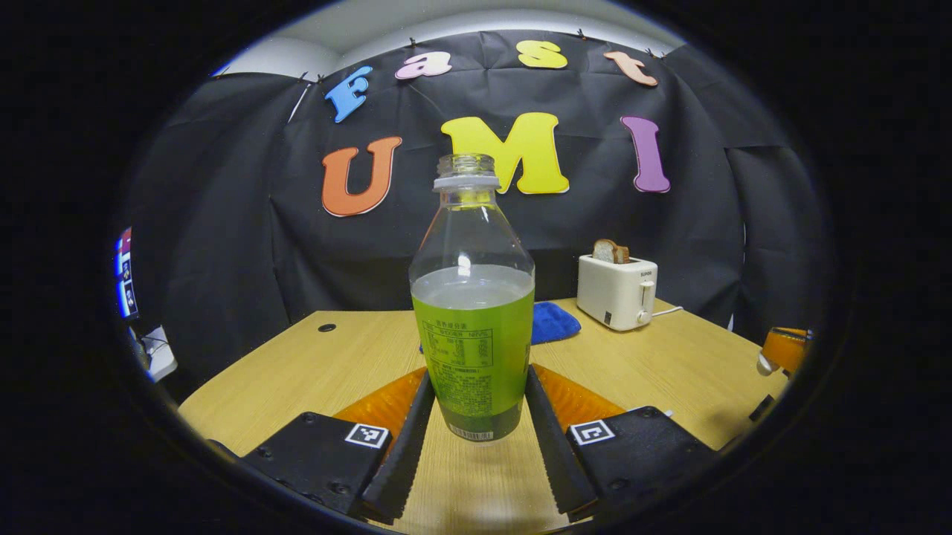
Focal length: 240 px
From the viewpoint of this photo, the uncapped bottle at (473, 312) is 9 centimeters away.
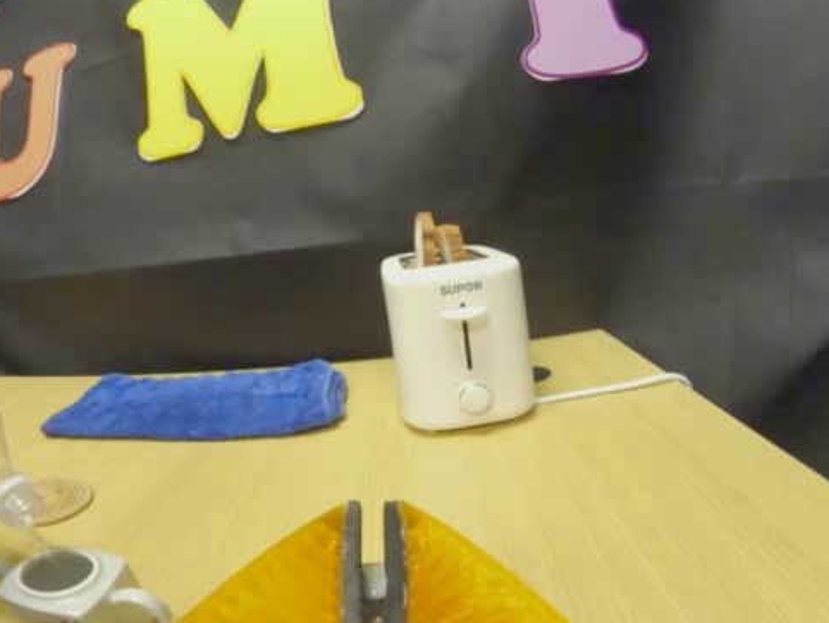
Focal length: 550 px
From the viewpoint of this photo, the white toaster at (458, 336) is 46 centimeters away.
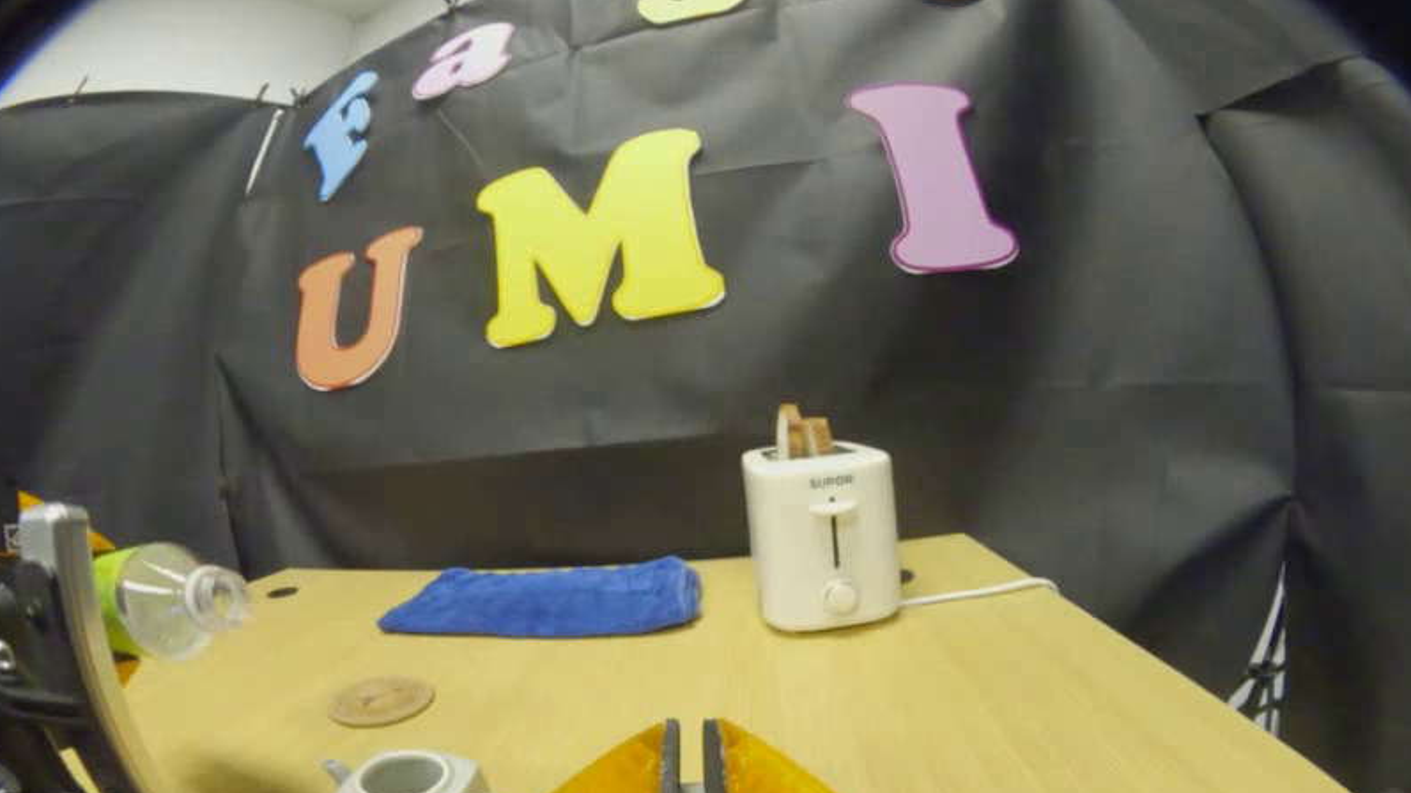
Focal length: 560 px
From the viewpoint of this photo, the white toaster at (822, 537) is 45 centimeters away.
